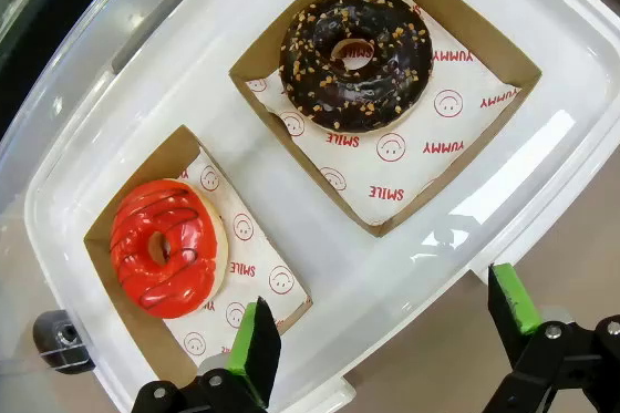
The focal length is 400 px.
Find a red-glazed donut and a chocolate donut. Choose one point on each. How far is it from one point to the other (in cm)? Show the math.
Red-glazed donut: at (173, 289), depth ≈ 23.5 cm
Chocolate donut: at (362, 99), depth ≈ 21.8 cm
Gap across the image ≈ 16.7 cm
Depth gap = 23.5 - 21.8 = 1.7 cm
Straight-line distance = √(gap across the image² + depth gap²) = √(16.7² + 1.7²) = 16.8 cm
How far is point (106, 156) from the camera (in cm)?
30.2
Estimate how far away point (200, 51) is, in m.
0.29
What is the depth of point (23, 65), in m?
0.07
